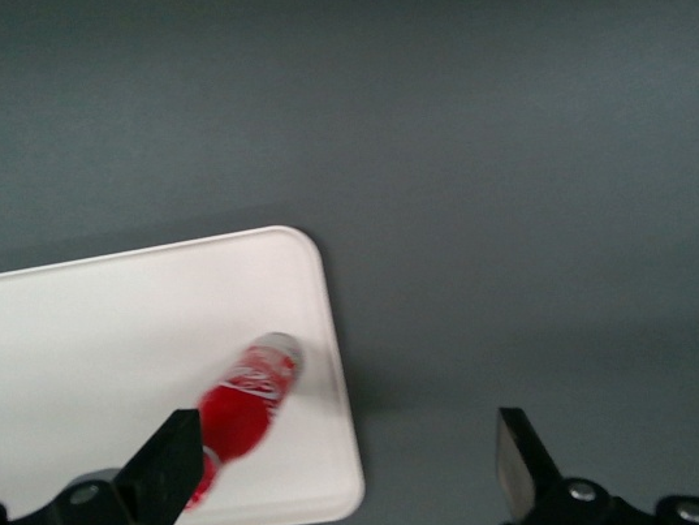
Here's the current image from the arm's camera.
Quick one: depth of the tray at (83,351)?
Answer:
approx. 45.9 cm
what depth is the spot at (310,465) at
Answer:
approx. 45.4 cm
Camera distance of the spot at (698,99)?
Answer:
approx. 37.3 cm
